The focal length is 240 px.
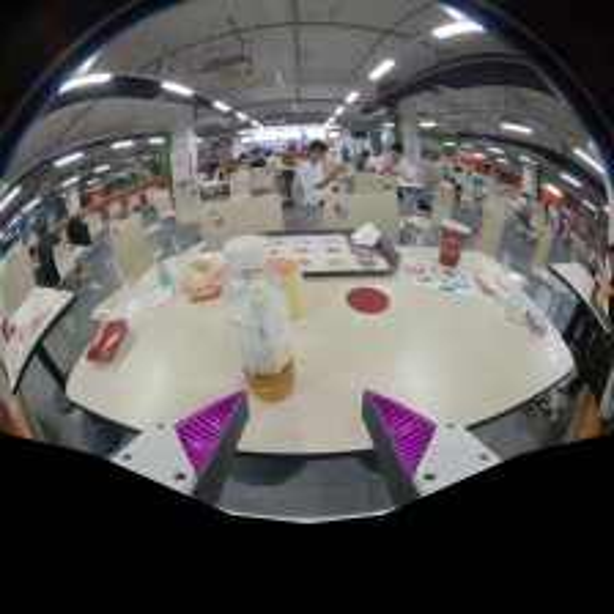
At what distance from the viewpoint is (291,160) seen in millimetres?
6026

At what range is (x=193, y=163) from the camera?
18.317ft

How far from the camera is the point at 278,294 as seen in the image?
0.23 meters

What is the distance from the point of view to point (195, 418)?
106 mm

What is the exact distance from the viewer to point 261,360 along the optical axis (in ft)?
0.83

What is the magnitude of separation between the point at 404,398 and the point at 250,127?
28.006 feet

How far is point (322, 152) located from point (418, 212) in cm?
129.3

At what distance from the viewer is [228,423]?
107mm

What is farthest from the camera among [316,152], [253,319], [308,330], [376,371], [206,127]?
[206,127]

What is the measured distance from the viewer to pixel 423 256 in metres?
0.66

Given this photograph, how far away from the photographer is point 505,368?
30.1 centimetres

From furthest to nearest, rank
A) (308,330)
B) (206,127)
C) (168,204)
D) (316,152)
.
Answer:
(206,127) → (168,204) → (316,152) → (308,330)

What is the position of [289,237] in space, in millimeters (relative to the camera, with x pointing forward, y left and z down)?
(767, 60, -228)

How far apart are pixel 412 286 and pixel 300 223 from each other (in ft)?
11.41

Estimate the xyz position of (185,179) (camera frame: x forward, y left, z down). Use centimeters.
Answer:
(567.1, 362.0, -374.9)

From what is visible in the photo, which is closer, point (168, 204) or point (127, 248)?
point (127, 248)

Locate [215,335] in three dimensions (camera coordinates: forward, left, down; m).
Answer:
(0.409, 0.166, 0.053)

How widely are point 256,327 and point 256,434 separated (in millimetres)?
142

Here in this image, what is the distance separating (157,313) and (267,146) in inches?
316.12

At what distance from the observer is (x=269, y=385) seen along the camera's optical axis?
0.28 meters

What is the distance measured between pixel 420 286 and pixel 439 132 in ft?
26.74

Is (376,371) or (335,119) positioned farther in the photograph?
(335,119)

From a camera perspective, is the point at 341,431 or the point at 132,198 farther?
the point at 132,198
